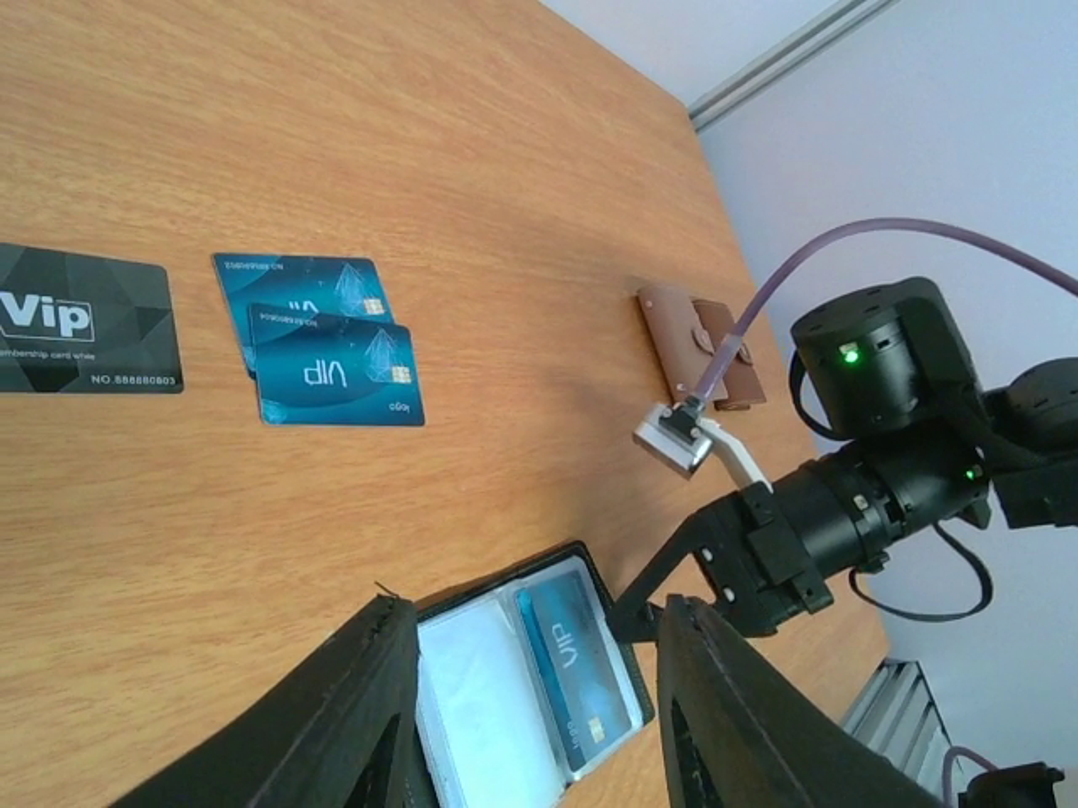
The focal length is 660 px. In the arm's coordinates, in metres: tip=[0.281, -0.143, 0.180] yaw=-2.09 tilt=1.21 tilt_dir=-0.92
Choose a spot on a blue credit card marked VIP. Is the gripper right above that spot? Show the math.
Blue credit card marked VIP: at (330, 369)
Spot straight below the gripper: (122, 728)
Gap right in the image: about 0.036 m
Gap up in the image: about 0.151 m
Image right, in the arm's axes = (cos(yaw), sin(yaw)) = (cos(-2.09), sin(-2.09)) = (-0.496, -0.868)
Image up, in the arm's axes = (-sin(yaw), cos(yaw)) = (0.868, -0.496)
Move = gap right * image right + gap up * image up = 0.036 * (-0.496, -0.868) + 0.151 * (0.868, -0.496) = (0.113, -0.106) m
Goal = tip + move = (0.281, -0.143) + (0.113, -0.106) = (0.394, -0.249) m
Distance to move = sqrt(0.113^2 + (-0.106)^2) = 0.155 m
Lined up (within 0.02 m)? 0.155 >= 0.02, so no
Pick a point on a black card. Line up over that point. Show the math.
Black card: at (88, 327)
Spot straight below the gripper: (122, 728)
Gap right in the image: about -0.054 m
Gap up in the image: about 0.121 m
Image right, in the arm's axes = (cos(yaw), sin(yaw)) = (cos(-2.09), sin(-2.09)) = (-0.496, -0.868)
Image up, in the arm's axes = (-sin(yaw), cos(yaw)) = (0.868, -0.496)
Move = gap right * image right + gap up * image up = -0.054 * (-0.496, -0.868) + 0.121 * (0.868, -0.496) = (0.132, -0.013) m
Goal = tip + move = (0.281, -0.143) + (0.132, -0.013) = (0.413, -0.156) m
Distance to move = sqrt(0.132^2 + (-0.013)^2) = 0.133 m
Lined up before the move (within 0.02 m)? 0.133 >= 0.02, so no
